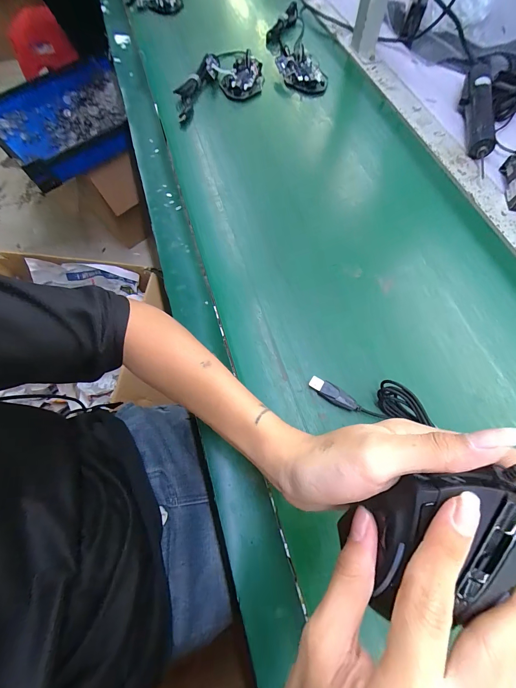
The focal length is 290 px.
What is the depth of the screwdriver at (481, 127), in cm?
46.2
